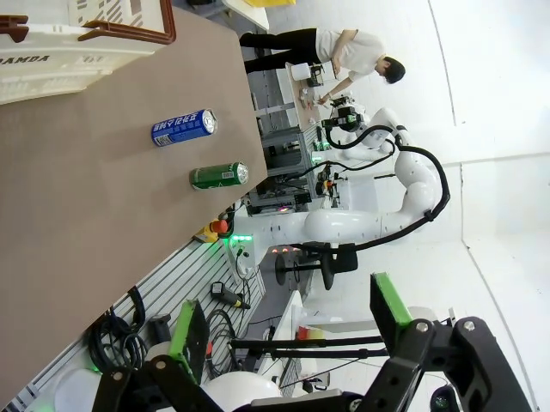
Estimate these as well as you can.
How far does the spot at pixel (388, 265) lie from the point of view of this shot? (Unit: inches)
172.6 inches
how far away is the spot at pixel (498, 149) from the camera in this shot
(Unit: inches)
149.1 inches
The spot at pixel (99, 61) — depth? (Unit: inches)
12.6 inches
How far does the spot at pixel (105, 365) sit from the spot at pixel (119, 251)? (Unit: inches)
9.0 inches
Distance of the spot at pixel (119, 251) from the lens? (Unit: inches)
19.2 inches
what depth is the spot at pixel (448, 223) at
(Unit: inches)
174.7 inches
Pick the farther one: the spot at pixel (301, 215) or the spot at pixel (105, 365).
The spot at pixel (301, 215)
